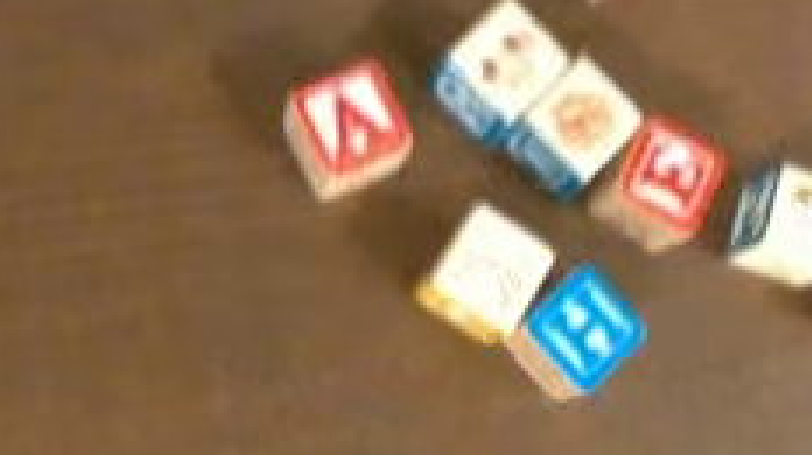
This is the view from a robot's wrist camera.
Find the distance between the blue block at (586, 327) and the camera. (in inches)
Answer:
14
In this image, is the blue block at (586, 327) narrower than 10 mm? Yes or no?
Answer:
no
